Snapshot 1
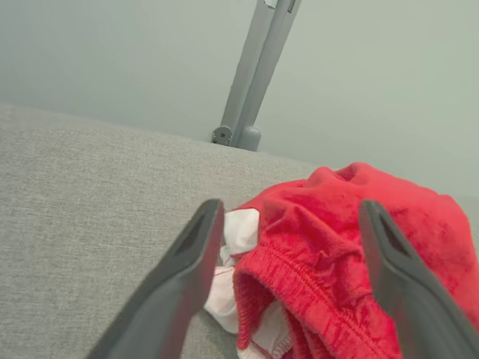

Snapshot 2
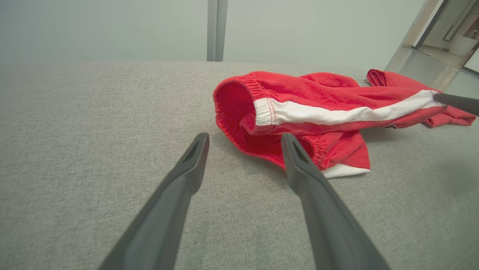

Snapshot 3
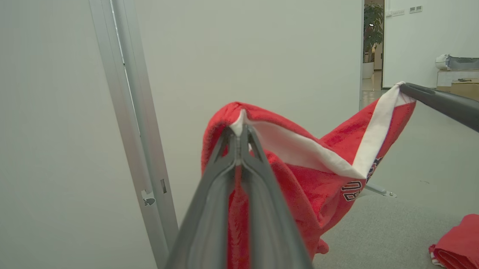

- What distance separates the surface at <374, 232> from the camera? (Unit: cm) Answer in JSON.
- {"answer_cm": 45.8}
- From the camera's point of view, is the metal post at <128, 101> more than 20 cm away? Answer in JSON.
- {"answer": true}
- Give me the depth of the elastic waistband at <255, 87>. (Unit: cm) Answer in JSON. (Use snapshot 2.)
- {"answer_cm": 16.0}
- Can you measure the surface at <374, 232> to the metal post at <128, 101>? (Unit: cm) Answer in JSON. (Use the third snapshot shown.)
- {"answer_cm": 57.2}
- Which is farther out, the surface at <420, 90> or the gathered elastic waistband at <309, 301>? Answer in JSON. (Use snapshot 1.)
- {"answer": "surface at <420, 90>"}
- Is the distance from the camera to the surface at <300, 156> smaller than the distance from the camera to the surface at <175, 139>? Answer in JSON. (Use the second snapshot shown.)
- {"answer": true}
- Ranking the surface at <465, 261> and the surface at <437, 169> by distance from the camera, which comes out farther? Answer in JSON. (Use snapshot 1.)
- {"answer": "surface at <437, 169>"}
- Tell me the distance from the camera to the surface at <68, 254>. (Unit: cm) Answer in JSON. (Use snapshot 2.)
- {"answer_cm": 12.3}
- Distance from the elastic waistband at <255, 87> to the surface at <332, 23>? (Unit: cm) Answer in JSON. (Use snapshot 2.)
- {"answer_cm": 83.8}
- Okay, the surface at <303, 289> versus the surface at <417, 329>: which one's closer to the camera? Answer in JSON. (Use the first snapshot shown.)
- {"answer": "surface at <417, 329>"}
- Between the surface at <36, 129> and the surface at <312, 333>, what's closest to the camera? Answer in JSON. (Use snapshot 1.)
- {"answer": "surface at <312, 333>"}
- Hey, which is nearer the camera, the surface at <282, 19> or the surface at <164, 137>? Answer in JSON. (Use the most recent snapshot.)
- {"answer": "surface at <164, 137>"}
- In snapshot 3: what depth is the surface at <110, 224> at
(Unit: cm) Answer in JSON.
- {"answer_cm": 40.1}
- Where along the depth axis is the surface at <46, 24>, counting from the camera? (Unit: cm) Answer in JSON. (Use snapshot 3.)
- {"answer_cm": 28.6}
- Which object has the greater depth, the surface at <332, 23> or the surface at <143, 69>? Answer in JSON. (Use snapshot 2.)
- {"answer": "surface at <332, 23>"}
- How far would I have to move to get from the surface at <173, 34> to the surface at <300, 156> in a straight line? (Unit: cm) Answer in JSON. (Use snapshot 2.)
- {"answer_cm": 69.1}
